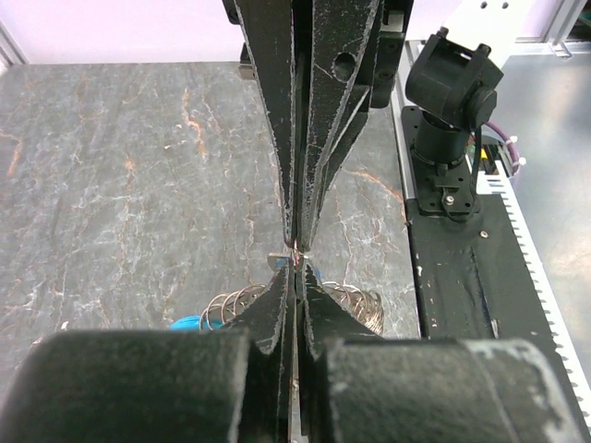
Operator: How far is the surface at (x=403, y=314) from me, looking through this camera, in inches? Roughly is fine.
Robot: 14
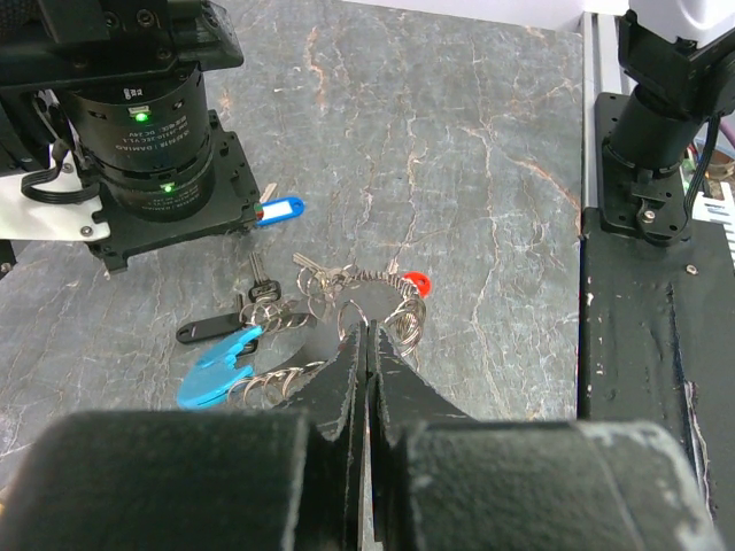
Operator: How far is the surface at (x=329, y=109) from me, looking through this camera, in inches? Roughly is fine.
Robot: 18
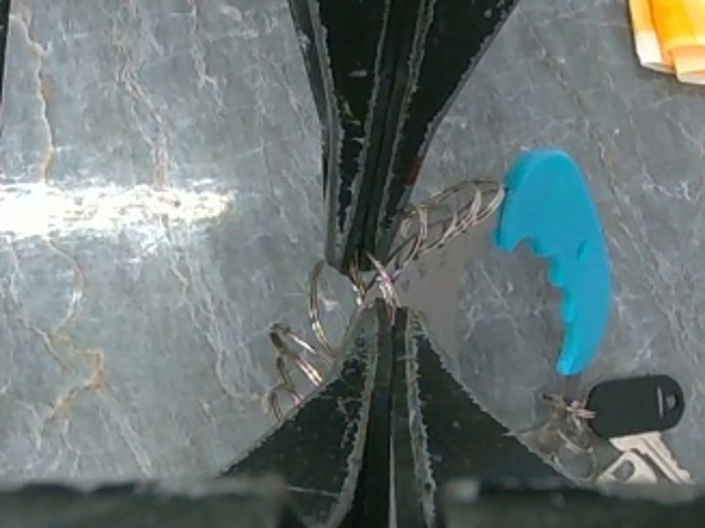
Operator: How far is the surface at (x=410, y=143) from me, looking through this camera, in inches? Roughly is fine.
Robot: 6
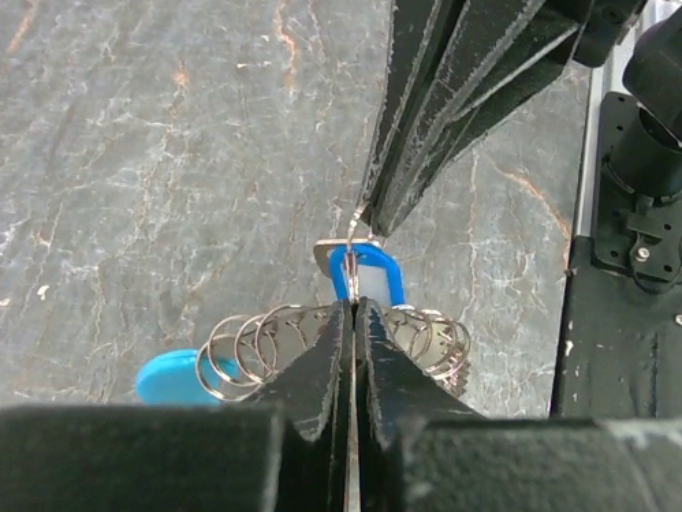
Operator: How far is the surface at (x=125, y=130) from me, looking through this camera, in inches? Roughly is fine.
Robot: 18
